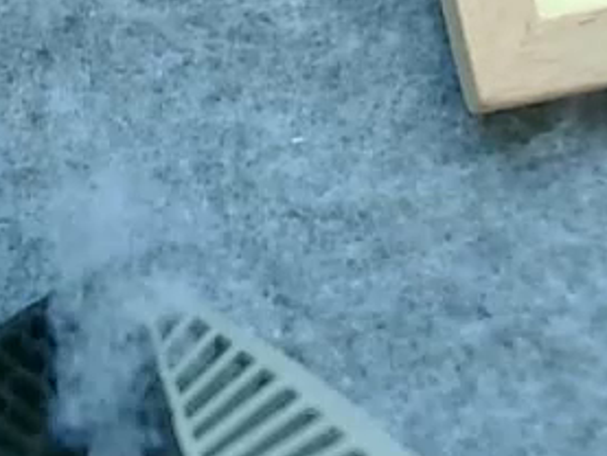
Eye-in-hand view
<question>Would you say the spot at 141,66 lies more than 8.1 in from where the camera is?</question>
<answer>No.</answer>
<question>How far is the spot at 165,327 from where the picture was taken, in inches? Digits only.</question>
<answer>4.9</answer>
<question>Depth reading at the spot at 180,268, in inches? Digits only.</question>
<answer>5.1</answer>
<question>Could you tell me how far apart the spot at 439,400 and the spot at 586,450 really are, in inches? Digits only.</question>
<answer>0.7</answer>
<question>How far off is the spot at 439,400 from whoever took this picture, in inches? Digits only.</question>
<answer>5.1</answer>
